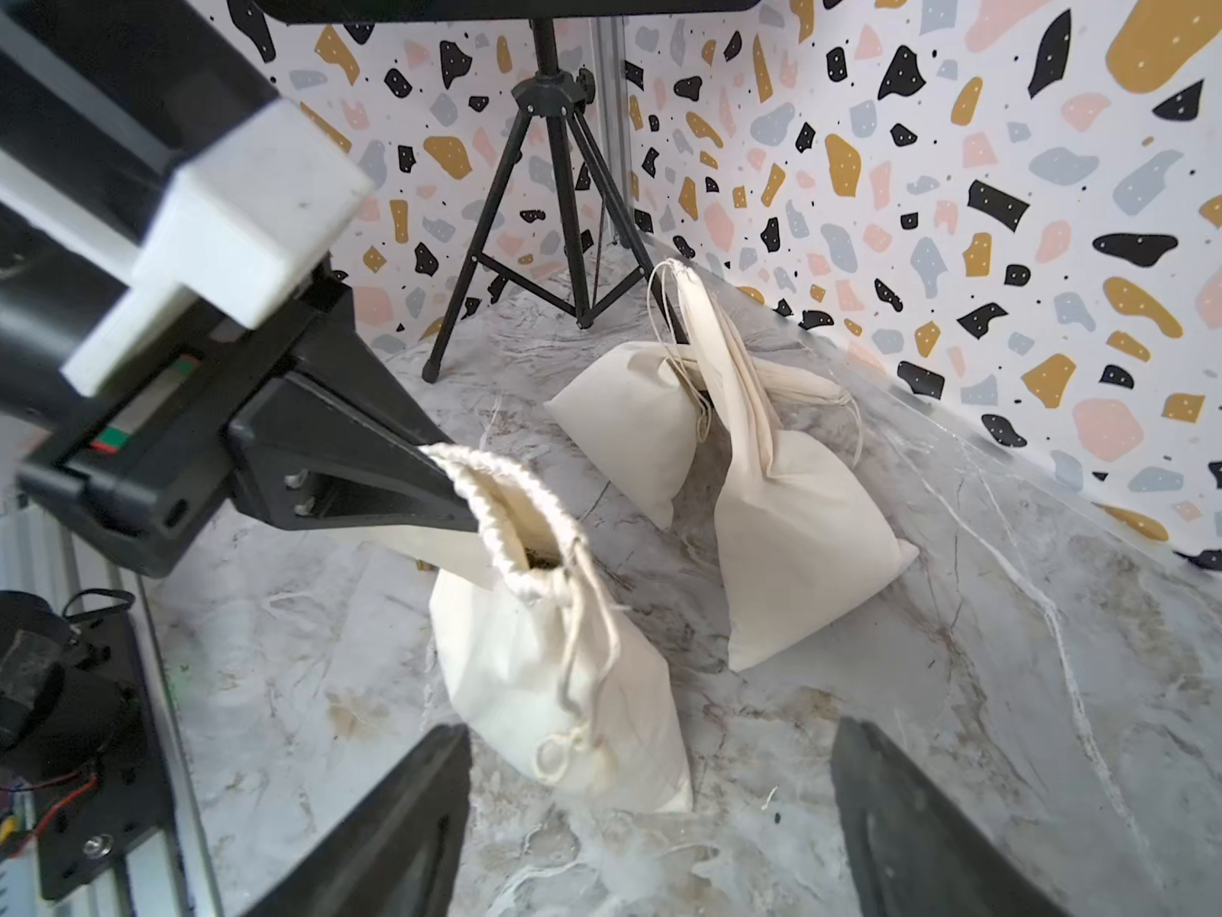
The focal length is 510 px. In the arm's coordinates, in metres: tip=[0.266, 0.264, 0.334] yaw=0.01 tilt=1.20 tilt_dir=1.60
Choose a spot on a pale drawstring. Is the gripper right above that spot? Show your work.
Pale drawstring: at (569, 587)
Going straight down, the gripper lands at: (672, 894)
Error right in the picture ~ -0.029 m
Error up in the picture ~ 0.049 m
Picture right, in the arm's axes = (cos(yaw), sin(yaw)) = (cos(0.01), sin(0.01)) = (1.000, 0.010)
Picture up, in the arm's axes = (-sin(yaw), cos(yaw)) = (-0.010, 1.000)
Move = error right * picture right + error up * picture up = -0.029 * (1.000, 0.010) + 0.049 * (-0.010, 1.000) = (-0.029, 0.049) m
New position = tip + move = (0.266, 0.264) + (-0.029, 0.049) = (0.237, 0.313) m
Distance to move = sqrt((-0.029)**2 + 0.049**2) = 0.057 m
Lined up (within 0.02 m)? 0.057 >= 0.02, so no
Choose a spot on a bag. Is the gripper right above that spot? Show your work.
Bag: at (813, 552)
Going straight down, the gripper lands at: (672, 894)
Error right in the picture ~ 0.107 m
Error up in the picture ~ 0.182 m
Picture right, in the arm's axes = (cos(yaw), sin(yaw)) = (cos(0.01), sin(0.01)) = (1.000, 0.010)
Picture up, in the arm's axes = (-sin(yaw), cos(yaw)) = (-0.010, 1.000)
Move = error right * picture right + error up * picture up = 0.107 * (1.000, 0.010) + 0.182 * (-0.010, 1.000) = (0.105, 0.183) m
New position = tip + move = (0.266, 0.264) + (0.105, 0.183) = (0.371, 0.447) m
Distance to move = sqrt(0.105**2 + 0.183**2) = 0.211 m
Lined up (within 0.02 m)? 0.211 >= 0.02, so no
